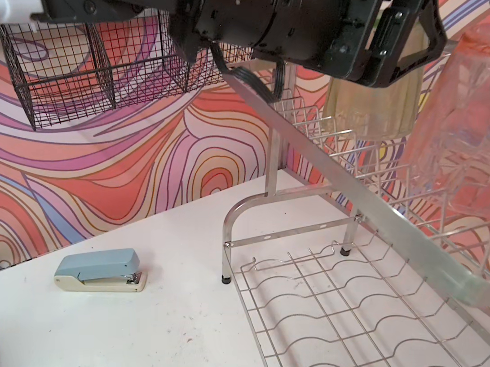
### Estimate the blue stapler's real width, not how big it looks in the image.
Approx. 6.9 cm.

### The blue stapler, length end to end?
Approx. 14.1 cm.

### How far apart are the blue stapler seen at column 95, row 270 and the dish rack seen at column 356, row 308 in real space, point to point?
Approx. 42.2 cm.

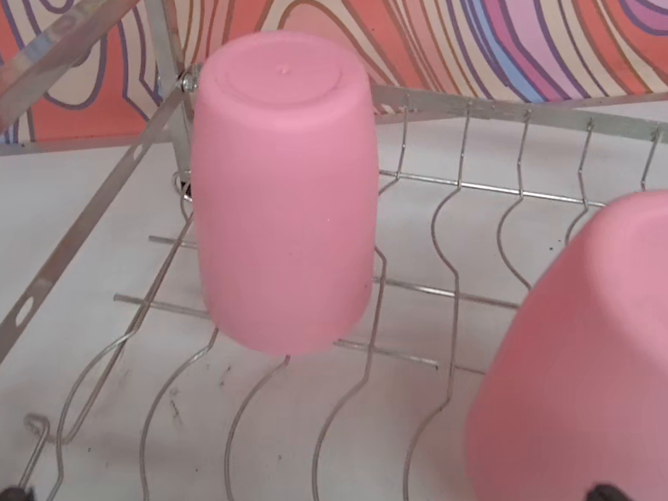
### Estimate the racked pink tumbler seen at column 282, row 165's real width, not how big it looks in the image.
Approx. 6.7 cm.

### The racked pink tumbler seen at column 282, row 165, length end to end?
Approx. 11.9 cm.

